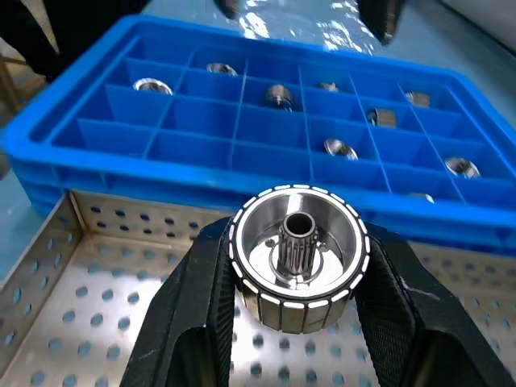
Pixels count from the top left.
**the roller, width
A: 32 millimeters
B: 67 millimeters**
A: 32 millimeters

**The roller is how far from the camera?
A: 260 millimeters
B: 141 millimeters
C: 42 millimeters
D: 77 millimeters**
D: 77 millimeters

